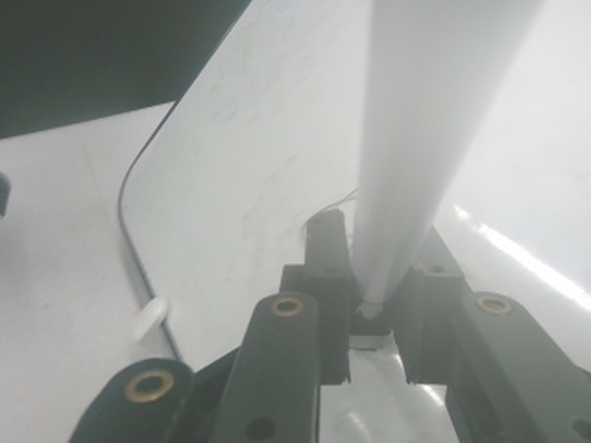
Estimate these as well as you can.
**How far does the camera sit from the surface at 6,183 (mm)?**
231 millimetres

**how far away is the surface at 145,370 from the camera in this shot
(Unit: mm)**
61 millimetres

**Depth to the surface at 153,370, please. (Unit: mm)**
61 millimetres

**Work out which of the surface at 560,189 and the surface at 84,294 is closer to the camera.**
The surface at 560,189

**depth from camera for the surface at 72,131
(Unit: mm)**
413 millimetres

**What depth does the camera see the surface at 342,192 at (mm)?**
141 millimetres

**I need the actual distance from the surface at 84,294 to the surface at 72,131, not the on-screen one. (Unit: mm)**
236 millimetres

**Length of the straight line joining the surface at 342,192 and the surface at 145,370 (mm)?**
95 millimetres

